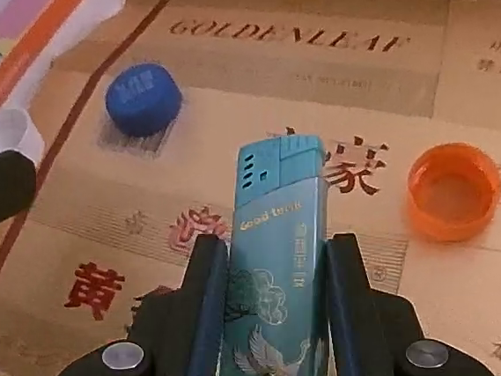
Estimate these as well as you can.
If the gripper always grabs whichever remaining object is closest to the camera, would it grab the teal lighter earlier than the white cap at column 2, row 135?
yes
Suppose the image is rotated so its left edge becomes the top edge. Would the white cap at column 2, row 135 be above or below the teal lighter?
above
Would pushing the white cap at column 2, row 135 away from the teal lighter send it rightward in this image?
no
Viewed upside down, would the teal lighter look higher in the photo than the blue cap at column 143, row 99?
yes
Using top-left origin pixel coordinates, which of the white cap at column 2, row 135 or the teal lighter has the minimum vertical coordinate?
the white cap
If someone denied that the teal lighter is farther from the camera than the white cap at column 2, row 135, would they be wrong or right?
right
